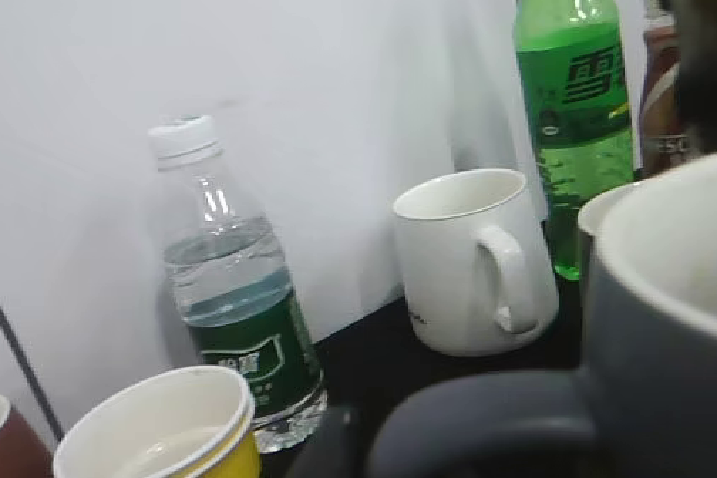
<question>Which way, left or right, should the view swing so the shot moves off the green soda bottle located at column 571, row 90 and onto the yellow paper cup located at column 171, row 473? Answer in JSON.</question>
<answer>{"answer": "left"}</answer>
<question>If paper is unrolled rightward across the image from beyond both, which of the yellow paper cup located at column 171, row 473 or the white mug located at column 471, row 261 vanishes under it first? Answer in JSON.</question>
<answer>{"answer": "the yellow paper cup"}</answer>
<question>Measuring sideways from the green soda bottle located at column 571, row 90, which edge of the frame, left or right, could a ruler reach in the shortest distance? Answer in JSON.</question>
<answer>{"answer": "right"}</answer>
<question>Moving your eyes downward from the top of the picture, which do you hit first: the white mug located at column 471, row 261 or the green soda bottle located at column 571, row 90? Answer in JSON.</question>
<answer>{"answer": "the green soda bottle"}</answer>
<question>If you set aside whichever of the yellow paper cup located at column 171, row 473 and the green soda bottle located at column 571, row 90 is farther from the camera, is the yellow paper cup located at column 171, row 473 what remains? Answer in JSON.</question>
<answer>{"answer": "yes"}</answer>
